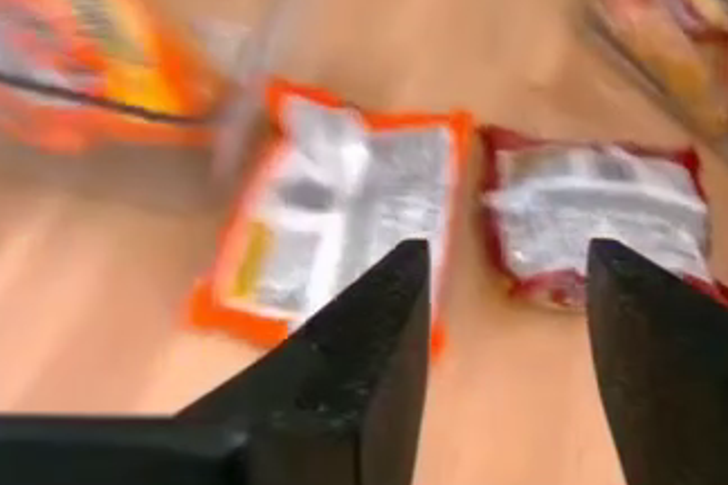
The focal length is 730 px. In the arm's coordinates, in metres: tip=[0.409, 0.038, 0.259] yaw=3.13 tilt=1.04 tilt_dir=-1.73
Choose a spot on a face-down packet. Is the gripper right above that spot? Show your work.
Face-down packet: at (331, 214)
Where the gripper would land: below the image
Offset right in the image ≈ -0.013 m
Offset up in the image ≈ 0.137 m
Image right, in the arm's axes = (cos(yaw), sin(yaw)) = (cos(3.13), sin(3.13)) = (-1.000, 0.012)
Image up, in the arm's axes = (-sin(yaw), cos(yaw)) = (-0.012, -1.000)
Move = offset right × image right + offset up × image up = -0.013 × (-1.000, 0.012) + 0.137 × (-0.012, -1.000) = (0.011, -0.137) m
Target = tip + move = (0.409, 0.038) + (0.011, -0.137) = (0.420, -0.099) m
Length of the move = √(0.011² + (-0.137)²) = 0.137 m
Lined up (within 0.02 m)? 0.137 ≥ 0.02, so no
